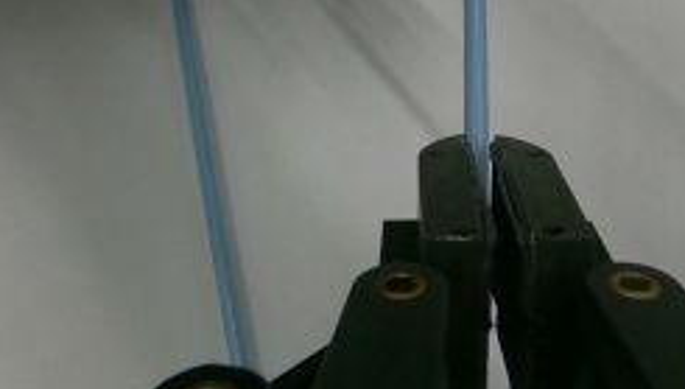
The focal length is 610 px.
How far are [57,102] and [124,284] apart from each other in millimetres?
63

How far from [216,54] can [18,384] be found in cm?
10.2

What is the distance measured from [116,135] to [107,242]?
32 millimetres

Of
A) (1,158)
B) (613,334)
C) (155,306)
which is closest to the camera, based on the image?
(613,334)

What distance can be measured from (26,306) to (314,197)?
7.7 cm

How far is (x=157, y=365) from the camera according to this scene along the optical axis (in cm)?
15.9

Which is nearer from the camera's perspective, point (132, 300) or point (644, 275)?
point (644, 275)

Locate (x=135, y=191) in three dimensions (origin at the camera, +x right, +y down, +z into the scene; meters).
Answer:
(-0.056, -0.001, 0.178)

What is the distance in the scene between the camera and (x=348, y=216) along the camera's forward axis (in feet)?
0.553

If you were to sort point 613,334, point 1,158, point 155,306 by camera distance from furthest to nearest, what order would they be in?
point 1,158, point 155,306, point 613,334

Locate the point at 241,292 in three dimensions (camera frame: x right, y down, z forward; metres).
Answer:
(-0.025, 0.025, 0.164)

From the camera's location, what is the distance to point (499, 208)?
0.088m

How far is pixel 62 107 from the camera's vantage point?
7.51 inches

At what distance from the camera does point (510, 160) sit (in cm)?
9.0

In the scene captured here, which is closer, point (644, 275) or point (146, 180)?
point (644, 275)

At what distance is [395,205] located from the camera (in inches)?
6.64

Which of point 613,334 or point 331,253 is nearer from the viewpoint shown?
point 613,334

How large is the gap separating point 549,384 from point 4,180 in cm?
16.3

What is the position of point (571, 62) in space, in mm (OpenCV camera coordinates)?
(72, -41, 181)

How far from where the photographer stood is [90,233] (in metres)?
0.174

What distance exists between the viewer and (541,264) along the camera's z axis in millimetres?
72

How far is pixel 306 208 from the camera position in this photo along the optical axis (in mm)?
171

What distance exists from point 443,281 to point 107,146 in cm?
14.1
